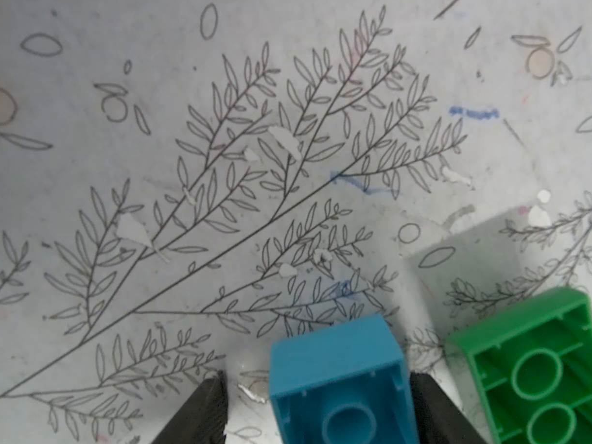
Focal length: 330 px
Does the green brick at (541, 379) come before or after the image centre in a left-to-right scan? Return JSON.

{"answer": "after"}

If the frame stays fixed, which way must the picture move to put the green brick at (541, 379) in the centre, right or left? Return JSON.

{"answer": "left"}

